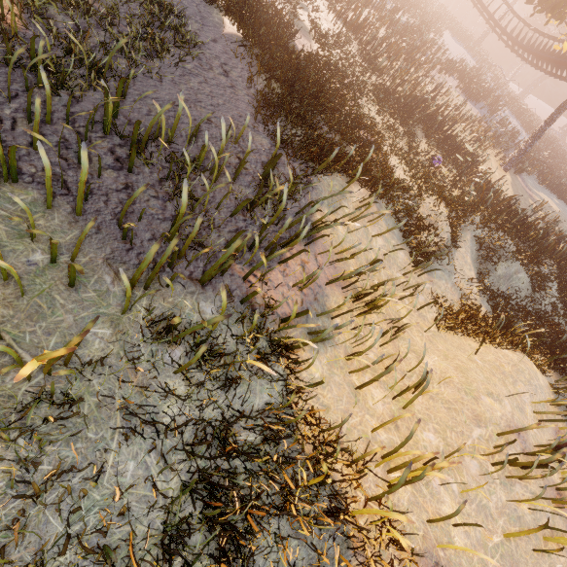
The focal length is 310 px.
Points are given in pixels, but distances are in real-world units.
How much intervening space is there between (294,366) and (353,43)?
18.9m

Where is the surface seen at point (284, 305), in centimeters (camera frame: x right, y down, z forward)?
(2, 40, 566)

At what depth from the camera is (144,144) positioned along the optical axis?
5194 millimetres

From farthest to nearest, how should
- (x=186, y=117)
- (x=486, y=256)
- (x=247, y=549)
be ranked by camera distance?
(x=486, y=256), (x=186, y=117), (x=247, y=549)

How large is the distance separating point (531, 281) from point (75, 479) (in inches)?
673

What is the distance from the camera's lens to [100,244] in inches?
168

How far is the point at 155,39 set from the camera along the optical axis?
270 inches

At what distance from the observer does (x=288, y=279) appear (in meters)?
6.05

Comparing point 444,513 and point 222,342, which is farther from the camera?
point 444,513

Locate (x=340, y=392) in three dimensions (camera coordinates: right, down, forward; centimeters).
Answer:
(109, 206, 590)

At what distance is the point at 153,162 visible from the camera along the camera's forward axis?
546 cm

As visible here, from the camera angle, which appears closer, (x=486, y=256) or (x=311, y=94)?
(x=311, y=94)

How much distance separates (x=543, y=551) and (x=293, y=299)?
20.9 ft

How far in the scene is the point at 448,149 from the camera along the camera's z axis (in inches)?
711

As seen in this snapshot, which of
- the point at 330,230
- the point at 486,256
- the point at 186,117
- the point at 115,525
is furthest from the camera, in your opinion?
the point at 486,256

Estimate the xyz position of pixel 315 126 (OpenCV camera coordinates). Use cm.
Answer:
(96, -464, 913)

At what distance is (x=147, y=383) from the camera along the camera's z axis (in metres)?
3.74

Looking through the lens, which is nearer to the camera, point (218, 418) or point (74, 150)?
point (218, 418)

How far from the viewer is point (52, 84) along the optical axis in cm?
493

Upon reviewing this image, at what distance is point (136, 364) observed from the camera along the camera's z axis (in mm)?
3769

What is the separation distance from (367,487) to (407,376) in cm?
307

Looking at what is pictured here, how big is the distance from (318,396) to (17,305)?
175 inches

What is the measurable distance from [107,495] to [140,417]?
71 cm
